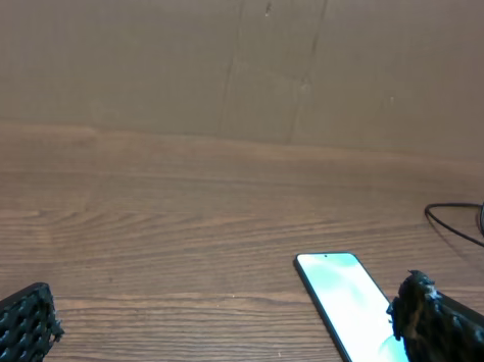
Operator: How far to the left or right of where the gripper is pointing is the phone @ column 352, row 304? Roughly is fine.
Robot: 0.13 meters right.
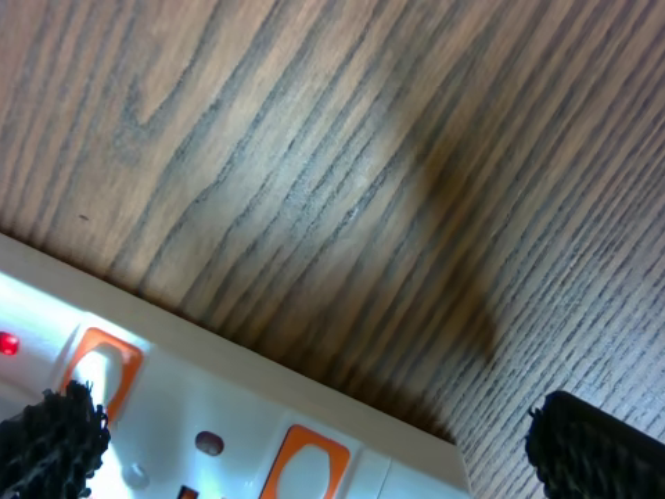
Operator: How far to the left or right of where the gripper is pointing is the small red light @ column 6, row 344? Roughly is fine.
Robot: 0.08 meters left.
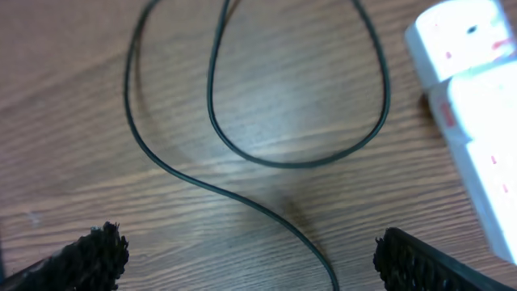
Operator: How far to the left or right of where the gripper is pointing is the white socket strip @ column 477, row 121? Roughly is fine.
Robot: 0.14 meters right.
